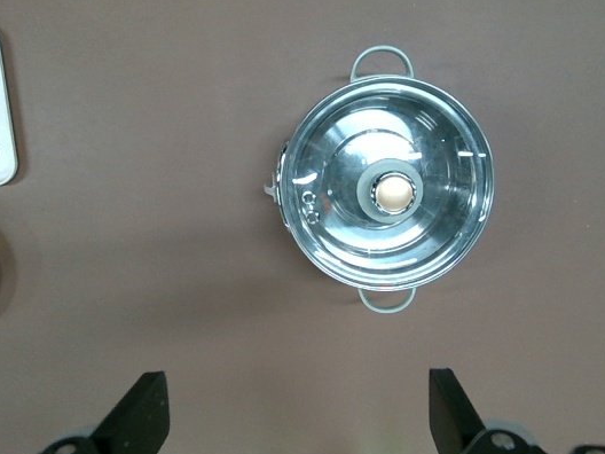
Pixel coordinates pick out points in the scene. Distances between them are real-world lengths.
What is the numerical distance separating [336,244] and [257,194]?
0.469 ft

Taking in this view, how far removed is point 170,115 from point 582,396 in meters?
0.75

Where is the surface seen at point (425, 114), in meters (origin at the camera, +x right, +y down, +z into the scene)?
(0.153, -0.140, 0.537)

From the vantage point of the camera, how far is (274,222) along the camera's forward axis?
641 millimetres

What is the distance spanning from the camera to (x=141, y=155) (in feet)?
2.08

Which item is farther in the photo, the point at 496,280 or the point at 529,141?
the point at 496,280

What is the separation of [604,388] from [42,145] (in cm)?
90.8

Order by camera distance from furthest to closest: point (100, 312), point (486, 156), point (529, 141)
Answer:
1. point (100, 312)
2. point (529, 141)
3. point (486, 156)

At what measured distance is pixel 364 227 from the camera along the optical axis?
1.889 feet

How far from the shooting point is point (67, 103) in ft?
2.05

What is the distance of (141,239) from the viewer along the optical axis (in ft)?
2.15

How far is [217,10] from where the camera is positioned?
1.934 feet

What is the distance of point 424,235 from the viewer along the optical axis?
0.57 meters

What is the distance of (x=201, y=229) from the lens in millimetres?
649

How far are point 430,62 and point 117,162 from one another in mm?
456

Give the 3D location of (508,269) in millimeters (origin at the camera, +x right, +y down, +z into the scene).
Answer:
(302, 63, 634)

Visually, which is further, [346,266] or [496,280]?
[496,280]

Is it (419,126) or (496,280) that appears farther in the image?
(496,280)

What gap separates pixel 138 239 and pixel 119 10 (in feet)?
1.02

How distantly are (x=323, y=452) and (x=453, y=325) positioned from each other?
28.9cm

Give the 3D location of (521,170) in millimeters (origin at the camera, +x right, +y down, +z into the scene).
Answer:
(310, -80, 606)

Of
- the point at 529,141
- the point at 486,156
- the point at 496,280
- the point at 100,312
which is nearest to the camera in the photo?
the point at 486,156

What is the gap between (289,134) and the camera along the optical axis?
616 millimetres
